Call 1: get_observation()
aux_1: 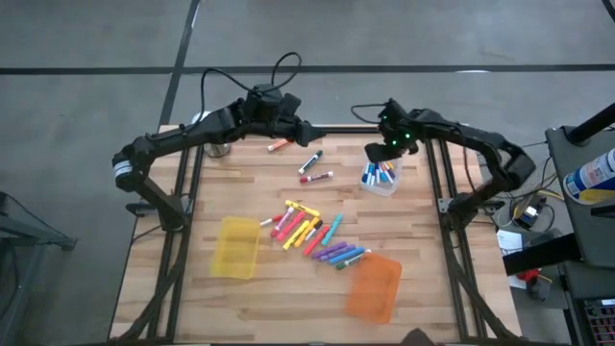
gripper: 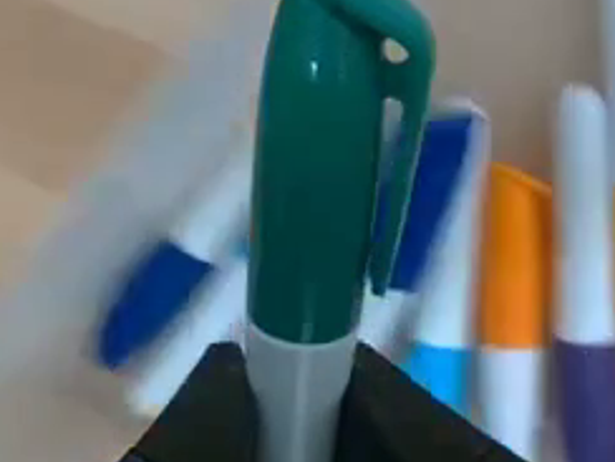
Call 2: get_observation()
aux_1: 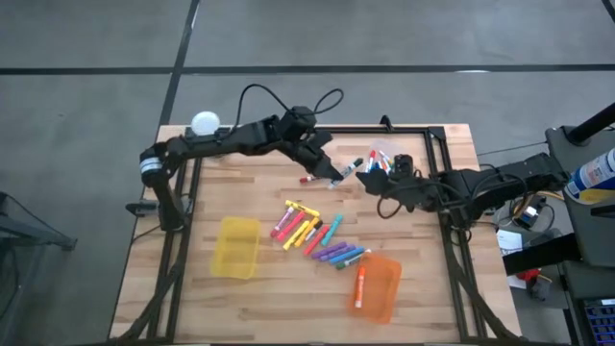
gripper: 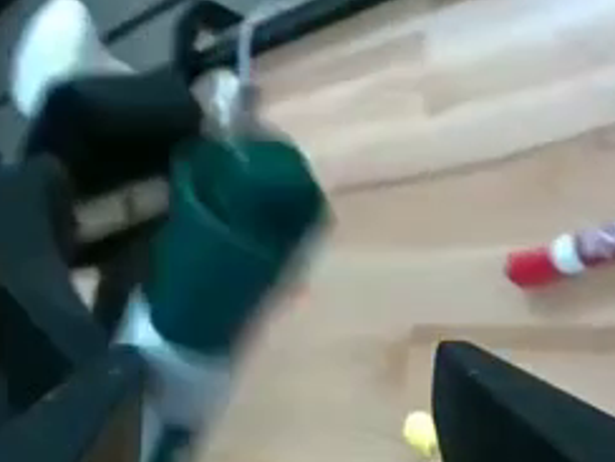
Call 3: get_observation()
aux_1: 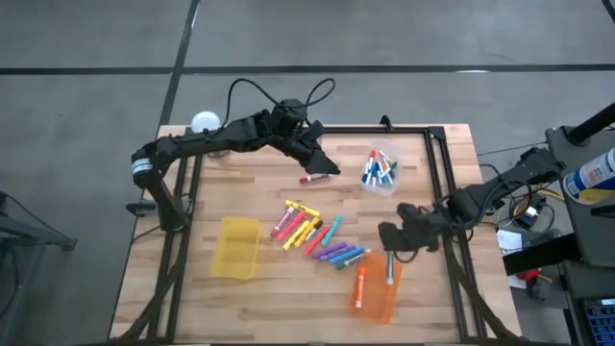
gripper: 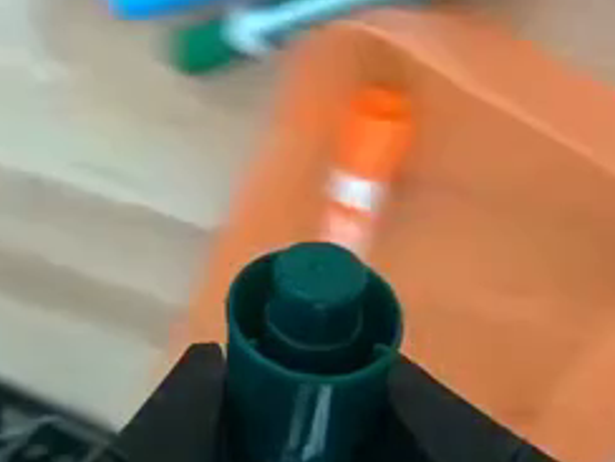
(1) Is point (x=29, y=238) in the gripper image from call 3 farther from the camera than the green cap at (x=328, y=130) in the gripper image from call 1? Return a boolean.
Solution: True
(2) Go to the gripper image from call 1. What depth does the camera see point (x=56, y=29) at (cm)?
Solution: 19.2 cm.
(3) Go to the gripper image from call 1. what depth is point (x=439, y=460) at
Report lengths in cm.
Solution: 7.4 cm.
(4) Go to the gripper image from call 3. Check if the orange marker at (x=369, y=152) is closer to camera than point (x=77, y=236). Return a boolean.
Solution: True
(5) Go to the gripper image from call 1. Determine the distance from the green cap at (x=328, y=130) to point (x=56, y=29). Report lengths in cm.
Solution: 13.5 cm.
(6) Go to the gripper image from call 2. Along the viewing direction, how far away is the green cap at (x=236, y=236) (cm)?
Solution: 9.4 cm.
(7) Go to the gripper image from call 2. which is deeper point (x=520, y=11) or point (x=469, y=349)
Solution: Point (x=520, y=11).
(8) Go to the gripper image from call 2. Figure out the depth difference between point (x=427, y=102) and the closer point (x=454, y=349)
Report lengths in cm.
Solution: 41.5 cm.
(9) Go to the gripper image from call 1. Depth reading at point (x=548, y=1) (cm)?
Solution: 17.1 cm.
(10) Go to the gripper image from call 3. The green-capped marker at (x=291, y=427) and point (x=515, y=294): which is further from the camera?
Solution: Point (x=515, y=294).
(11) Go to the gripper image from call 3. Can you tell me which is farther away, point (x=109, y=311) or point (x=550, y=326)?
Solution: Point (x=109, y=311).
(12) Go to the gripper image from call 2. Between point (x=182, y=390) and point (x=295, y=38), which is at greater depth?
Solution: Point (x=295, y=38).
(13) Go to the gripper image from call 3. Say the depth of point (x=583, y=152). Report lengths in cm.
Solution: 20.2 cm.
